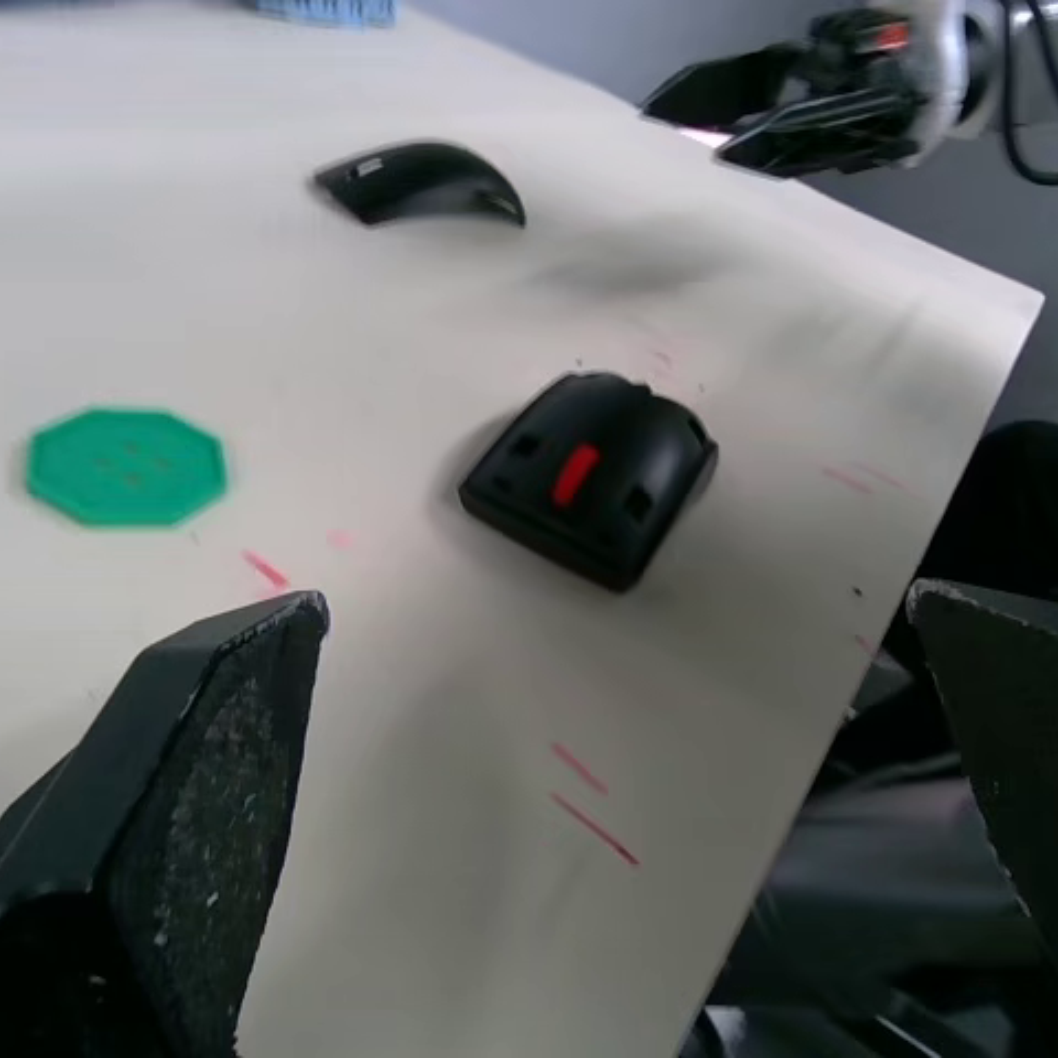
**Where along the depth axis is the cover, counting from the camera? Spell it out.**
forty-two centimetres

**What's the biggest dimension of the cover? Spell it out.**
ten centimetres

